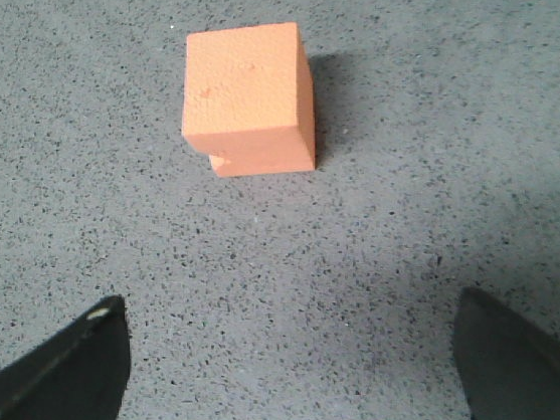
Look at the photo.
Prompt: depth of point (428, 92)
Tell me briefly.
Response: Roughly 29.4 centimetres from the viewpoint.

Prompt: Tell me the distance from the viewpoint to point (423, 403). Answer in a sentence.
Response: I'd say 24.8 centimetres.

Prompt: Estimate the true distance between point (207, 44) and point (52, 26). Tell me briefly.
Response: Around 17.3 centimetres, point to point.

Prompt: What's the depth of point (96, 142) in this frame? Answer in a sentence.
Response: The camera is 33.0 centimetres from point (96, 142).

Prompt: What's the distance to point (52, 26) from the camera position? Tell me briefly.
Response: 36.6 centimetres or so.

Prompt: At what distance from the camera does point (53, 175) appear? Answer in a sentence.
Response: Point (53, 175) sits about 32.8 centimetres away.

